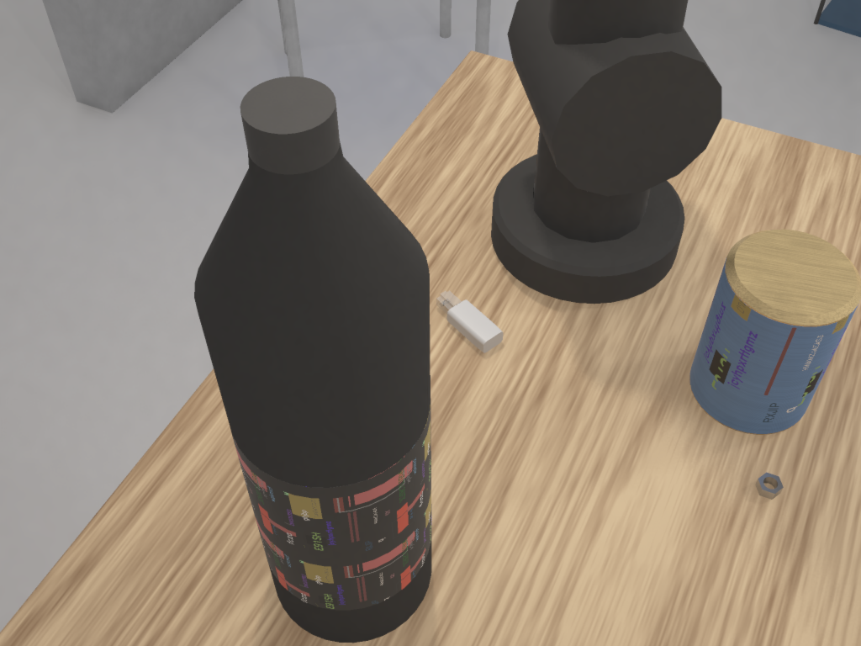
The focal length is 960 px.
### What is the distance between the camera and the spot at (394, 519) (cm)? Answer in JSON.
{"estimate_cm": 43.0}

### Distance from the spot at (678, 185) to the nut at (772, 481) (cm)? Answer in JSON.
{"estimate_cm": 26.9}

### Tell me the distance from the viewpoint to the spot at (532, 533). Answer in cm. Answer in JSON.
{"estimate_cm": 54.9}

